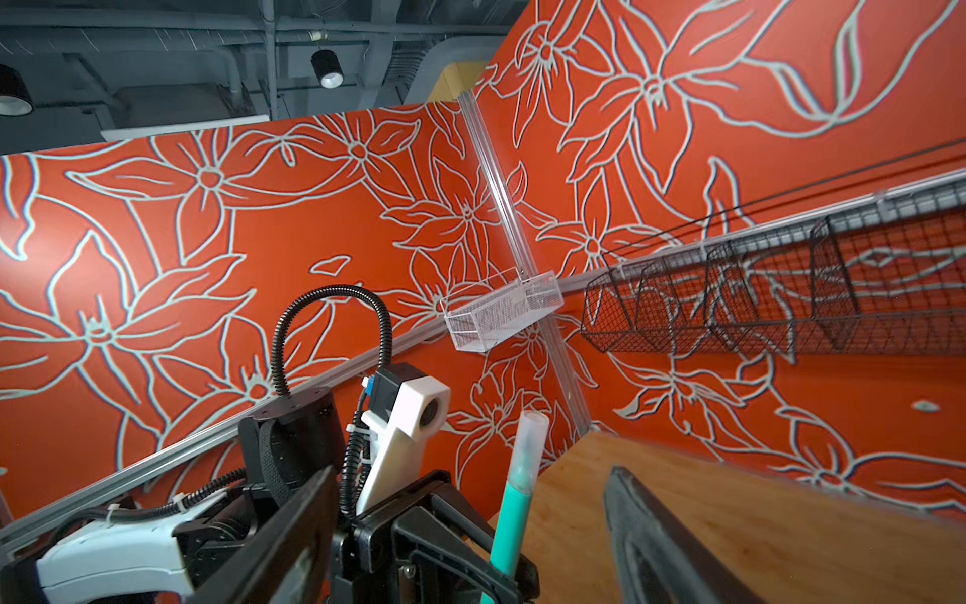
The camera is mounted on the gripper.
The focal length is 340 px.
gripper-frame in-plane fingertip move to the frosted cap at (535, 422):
right: 3 centimeters / down: 5 centimeters
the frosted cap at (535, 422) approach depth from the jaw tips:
7 centimeters
